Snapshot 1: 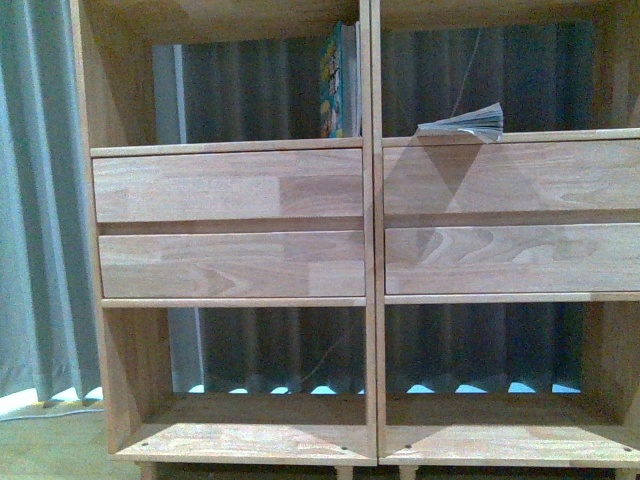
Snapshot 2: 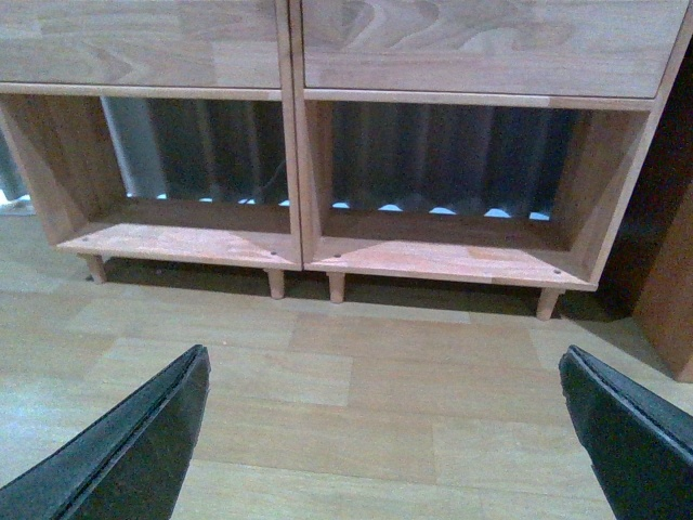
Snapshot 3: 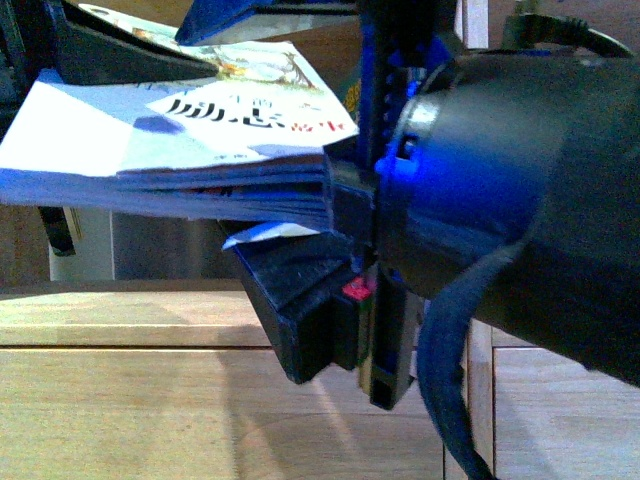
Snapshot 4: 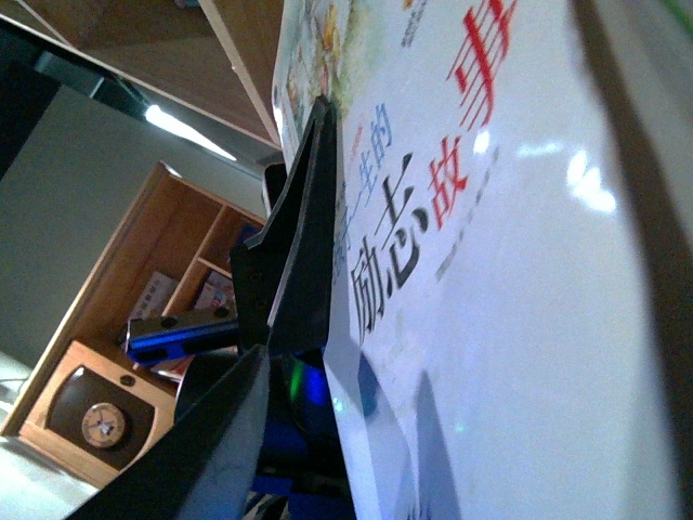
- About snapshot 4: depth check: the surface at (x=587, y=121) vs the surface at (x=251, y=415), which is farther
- The surface at (x=251, y=415).
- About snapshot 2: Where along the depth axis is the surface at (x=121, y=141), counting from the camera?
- 1133 mm.
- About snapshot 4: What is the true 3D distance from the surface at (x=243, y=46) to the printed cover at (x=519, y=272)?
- 350 mm.
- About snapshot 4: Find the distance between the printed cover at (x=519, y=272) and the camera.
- 71 mm.
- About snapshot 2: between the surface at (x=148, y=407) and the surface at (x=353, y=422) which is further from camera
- The surface at (x=353, y=422).
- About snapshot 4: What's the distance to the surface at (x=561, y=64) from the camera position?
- 65 mm.
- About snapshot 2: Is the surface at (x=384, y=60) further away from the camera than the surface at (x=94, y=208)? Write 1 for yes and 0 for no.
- 0
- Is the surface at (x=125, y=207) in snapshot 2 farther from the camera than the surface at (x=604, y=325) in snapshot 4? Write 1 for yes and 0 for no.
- 1
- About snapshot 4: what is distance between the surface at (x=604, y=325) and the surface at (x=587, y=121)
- 29 mm.
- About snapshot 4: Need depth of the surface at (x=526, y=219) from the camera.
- 70 mm.
